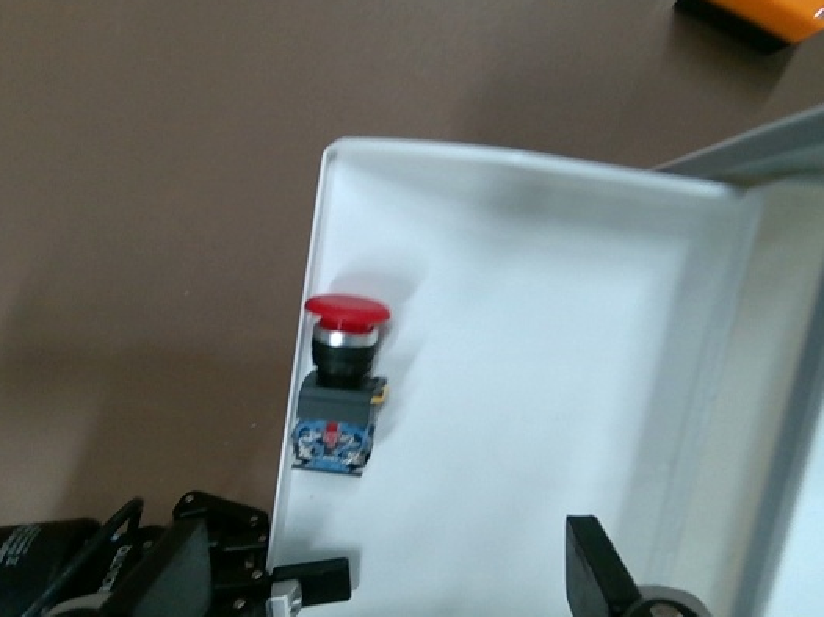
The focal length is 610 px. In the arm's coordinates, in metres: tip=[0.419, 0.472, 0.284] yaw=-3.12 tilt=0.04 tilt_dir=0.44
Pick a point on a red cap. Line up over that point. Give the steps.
Red cap: pixel (351, 313)
Spot straight below the gripper: (411, 398)
Gap right in the picture ≈ -0.022 m
Gap up in the picture ≈ 0.045 m
Picture right, in the arm's axes = (cos(yaw), sin(yaw)) = (cos(-3.12), sin(-3.12)) = (-1.000, -0.022)
Picture up, in the arm's axes = (-sin(yaw), cos(yaw)) = (0.022, -1.000)
Move = gap right × picture right + gap up × picture up = -0.022 × (-1.000, -0.022) + 0.045 × (0.022, -1.000) = (0.023, -0.045) m
Goal = tip + move = (0.419, 0.472) + (0.023, -0.045) = (0.442, 0.427) m
Distance to move = √(0.023² + (-0.045)²) = 0.051 m
Lined up already (within 0.02 m)? 0.051 ≥ 0.02, so no
